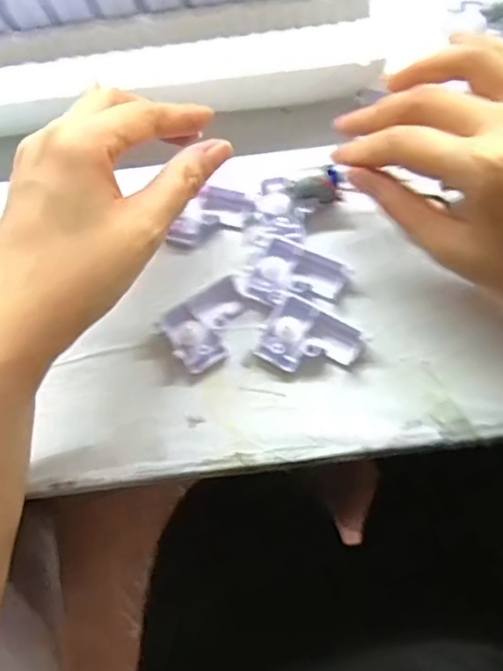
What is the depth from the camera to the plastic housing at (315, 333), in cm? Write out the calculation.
Edges: (264, 321), (353, 365)
Physical size parallel to the image plane: about 5.1 cm
Size in pixels = sqrt((353 - 264)^2 + (365 - 321)^2) = 99 px
Focal length: about 590 px
Depth = focal length * physical size / size in pixels = 590 * 5.1 / 99 = 30.4 cm
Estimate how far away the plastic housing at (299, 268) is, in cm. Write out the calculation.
Edges: (235, 277), (349, 276)
Physical size parallel to the image plane: about 6.1 cm
Size in pixels = sqrt((349 - 235)^2 + (277 - 276)^2) = 114 px
Depth = focal length * physical size / size in pixels = 590 * 6.1 / 114 = 31.6 cm
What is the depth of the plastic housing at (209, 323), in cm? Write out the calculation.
Edges: (173, 355), (257, 303)
Physical size parallel to the image plane: about 5.2 cm
Size in pixels = sqrt((257 - 173)^2 + (355 - 303)^2) = 99 px
Depth = focal length * physical size / size in pixels = 590 * 5.2 / 99 = 31.0 cm
